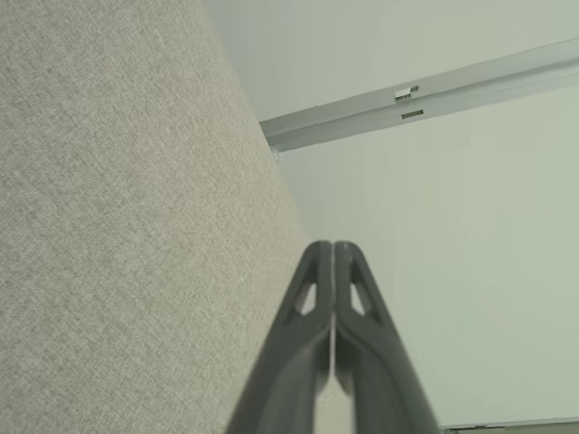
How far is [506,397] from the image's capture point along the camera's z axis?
1.119m

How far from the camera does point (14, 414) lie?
0.516 feet

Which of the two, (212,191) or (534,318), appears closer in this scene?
(212,191)

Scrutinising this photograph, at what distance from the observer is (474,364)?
1064 mm

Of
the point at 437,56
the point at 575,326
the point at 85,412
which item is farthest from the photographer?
the point at 575,326

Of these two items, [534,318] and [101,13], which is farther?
[534,318]

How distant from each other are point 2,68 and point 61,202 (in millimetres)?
53

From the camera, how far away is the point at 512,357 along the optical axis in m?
1.025

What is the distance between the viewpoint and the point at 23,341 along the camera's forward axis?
0.164m

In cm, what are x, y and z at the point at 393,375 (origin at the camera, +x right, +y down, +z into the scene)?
(1.5, 2.3, 6.6)

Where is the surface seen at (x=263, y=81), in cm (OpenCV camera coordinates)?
(-3.9, -21.0, 72.1)

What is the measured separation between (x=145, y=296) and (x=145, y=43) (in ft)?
0.464

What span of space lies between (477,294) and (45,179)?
90.6 centimetres

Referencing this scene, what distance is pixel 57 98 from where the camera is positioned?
0.647 ft

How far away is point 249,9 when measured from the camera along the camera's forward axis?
26.00 inches

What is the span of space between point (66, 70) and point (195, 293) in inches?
5.05

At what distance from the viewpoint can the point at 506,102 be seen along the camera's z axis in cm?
68.4

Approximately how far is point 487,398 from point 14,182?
4.072 feet

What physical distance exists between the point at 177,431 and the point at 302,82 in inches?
23.04

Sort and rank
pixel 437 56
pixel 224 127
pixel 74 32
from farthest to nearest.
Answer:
pixel 437 56, pixel 224 127, pixel 74 32

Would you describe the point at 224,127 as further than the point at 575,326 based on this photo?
No

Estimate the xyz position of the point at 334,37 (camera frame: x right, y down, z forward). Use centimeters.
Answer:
(6.6, -25.8, 66.4)

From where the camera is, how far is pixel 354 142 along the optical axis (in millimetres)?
774
